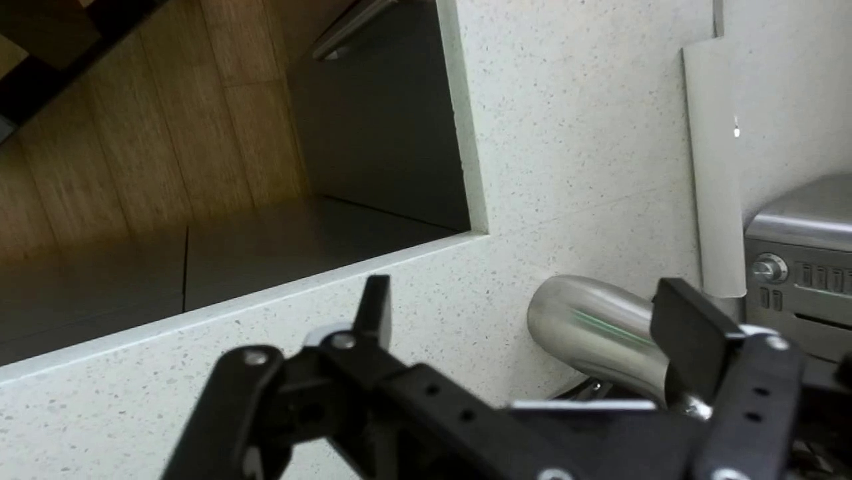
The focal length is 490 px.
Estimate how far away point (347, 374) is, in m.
0.104
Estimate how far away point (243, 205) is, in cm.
122.4
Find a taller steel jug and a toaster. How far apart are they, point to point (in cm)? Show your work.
Taller steel jug: at (592, 327), depth ≈ 42.5 cm
Toaster: at (806, 266), depth ≈ 56.8 cm
Offset in the image plane ≈ 30.0 cm
Depth offset = 56.8 - 42.5 = 14.3 cm
Distance = √(offset in the image plane² + depth offset²) = √(30.0² + 14.3²) = 33.2 cm
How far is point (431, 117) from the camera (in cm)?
50.1
